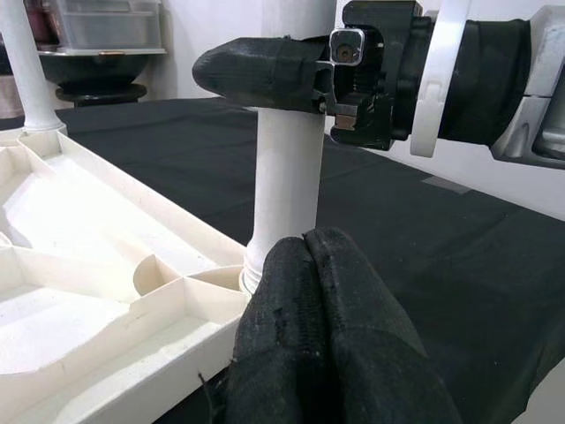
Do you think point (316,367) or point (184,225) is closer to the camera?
point (316,367)
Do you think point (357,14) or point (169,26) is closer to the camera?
point (357,14)
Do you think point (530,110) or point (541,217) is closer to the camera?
point (530,110)
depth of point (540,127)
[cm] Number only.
13.2
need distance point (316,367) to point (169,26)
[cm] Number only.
122.1
